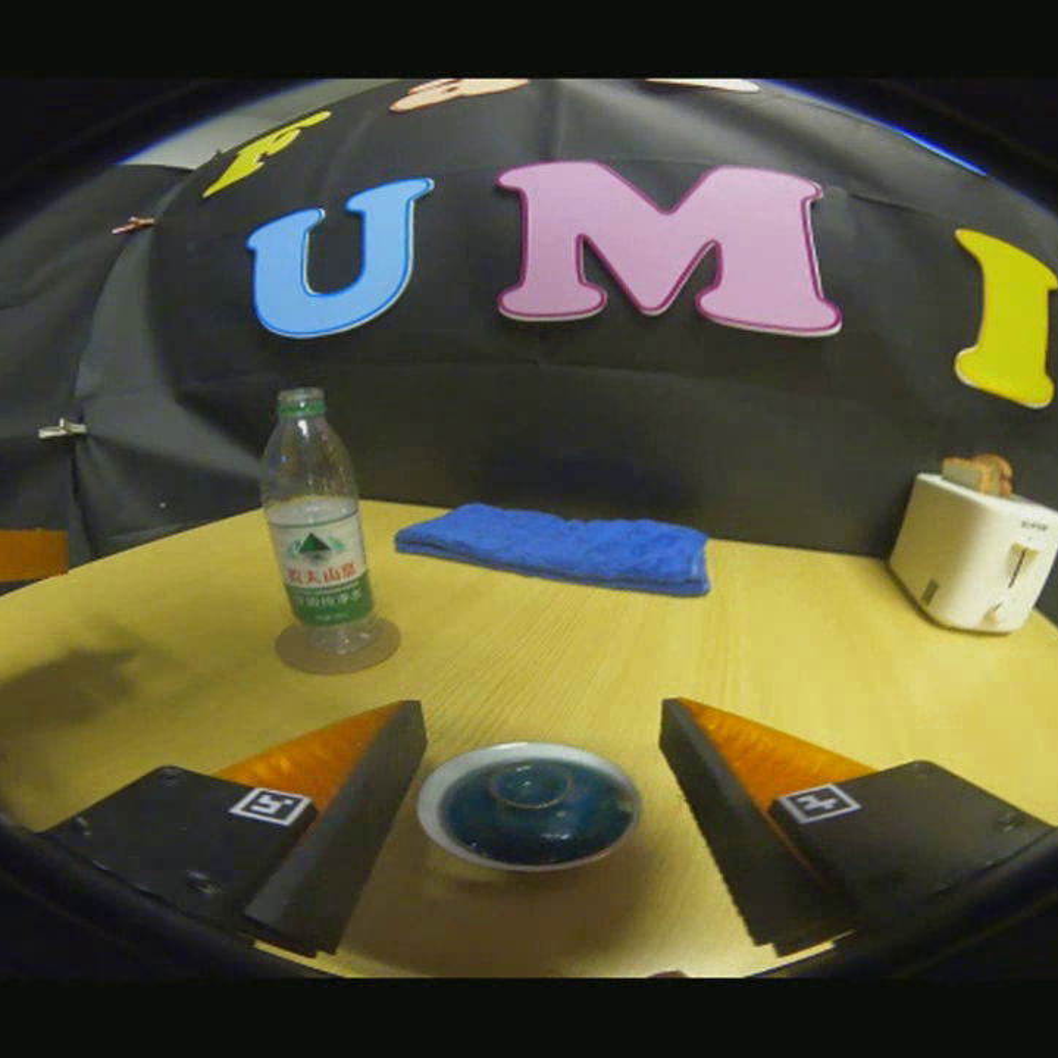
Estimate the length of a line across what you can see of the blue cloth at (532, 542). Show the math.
True span ≈ 35.7 cm
Opposite edges: (404, 527), (703, 562)
Apparent span = sqrt((703 - 404)^2 + (562 - 527)^2) = 301 px
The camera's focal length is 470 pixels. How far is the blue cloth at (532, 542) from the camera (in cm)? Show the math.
Depth = focal length * true span / apparent span = 470 * 35.7 / 301 = 55.7 cm
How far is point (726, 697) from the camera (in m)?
0.30
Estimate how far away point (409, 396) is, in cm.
62.4
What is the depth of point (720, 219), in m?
0.40
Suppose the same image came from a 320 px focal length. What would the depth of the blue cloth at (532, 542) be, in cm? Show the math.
Depth = focal length * true span / apparent span = 320 * 35.7 / 301 = 38.0 cm
